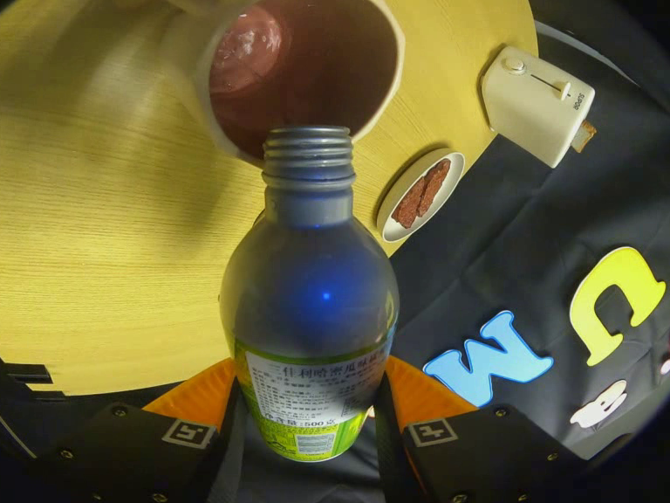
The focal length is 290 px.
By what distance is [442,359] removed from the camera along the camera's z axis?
69.5cm

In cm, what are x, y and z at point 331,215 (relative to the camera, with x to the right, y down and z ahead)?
(-0.1, -1.2, 8.2)

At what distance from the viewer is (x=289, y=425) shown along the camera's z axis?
97mm

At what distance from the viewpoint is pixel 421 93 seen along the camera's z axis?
27.9cm

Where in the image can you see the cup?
(308, 64)

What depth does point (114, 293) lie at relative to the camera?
227 mm

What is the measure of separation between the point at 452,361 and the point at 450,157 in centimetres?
59.7

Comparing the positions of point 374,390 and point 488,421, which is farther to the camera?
point 374,390

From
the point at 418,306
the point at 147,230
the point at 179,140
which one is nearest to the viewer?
the point at 179,140

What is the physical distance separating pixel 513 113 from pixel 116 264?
539 millimetres

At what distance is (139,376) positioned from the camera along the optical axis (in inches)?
14.92

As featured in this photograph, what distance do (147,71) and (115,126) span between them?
0.046 meters

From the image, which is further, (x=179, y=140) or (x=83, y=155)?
(x=179, y=140)

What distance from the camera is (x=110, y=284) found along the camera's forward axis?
0.215m

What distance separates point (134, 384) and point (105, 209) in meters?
0.458

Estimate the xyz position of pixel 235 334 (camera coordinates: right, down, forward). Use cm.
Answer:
(-3.1, 3.1, 8.4)

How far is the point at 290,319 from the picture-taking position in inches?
2.97

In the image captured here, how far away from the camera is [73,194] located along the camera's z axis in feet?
0.441
